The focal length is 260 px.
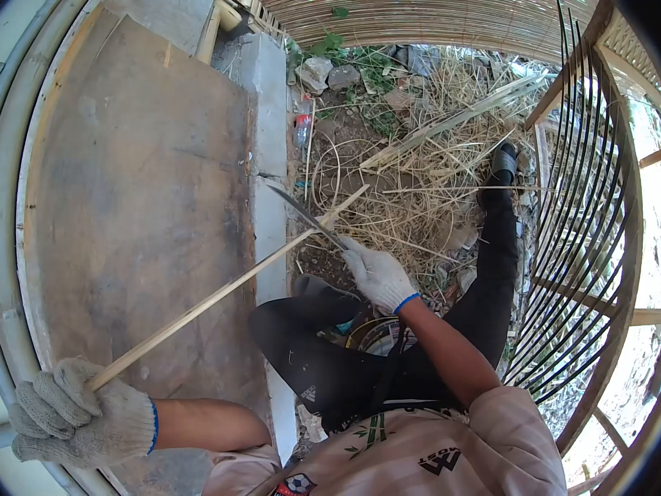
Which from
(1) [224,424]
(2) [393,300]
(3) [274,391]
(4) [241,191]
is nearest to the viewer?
(1) [224,424]

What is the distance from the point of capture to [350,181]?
87.6 centimetres

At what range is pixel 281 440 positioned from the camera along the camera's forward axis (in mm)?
774

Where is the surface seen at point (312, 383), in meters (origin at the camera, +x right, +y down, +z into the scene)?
(-0.034, 0.287, 0.484)

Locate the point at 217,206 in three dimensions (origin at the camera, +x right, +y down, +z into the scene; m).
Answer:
(-0.285, -0.107, 0.595)

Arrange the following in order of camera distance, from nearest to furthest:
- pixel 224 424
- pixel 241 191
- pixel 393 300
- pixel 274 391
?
pixel 224 424, pixel 393 300, pixel 241 191, pixel 274 391

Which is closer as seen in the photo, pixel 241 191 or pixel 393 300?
pixel 393 300

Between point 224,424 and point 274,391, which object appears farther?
point 274,391

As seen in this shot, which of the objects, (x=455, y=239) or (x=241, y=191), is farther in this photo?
(x=455, y=239)

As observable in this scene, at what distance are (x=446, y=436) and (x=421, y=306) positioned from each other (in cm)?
22.0

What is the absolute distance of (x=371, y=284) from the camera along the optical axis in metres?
0.436

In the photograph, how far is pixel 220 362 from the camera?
0.559 metres

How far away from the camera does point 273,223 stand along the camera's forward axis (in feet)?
2.709

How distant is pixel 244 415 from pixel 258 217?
582mm

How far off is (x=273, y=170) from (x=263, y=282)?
38.1 cm

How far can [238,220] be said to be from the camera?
2.208ft

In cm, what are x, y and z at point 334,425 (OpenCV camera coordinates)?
(1.6, 38.8, 45.9)

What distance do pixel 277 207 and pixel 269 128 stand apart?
283 millimetres

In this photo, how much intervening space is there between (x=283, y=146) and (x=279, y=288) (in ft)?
1.689

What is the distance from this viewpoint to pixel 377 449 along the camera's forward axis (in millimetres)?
259

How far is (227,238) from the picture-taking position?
24.96 inches

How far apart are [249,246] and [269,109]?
0.491 metres

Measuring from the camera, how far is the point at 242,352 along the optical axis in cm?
65.4
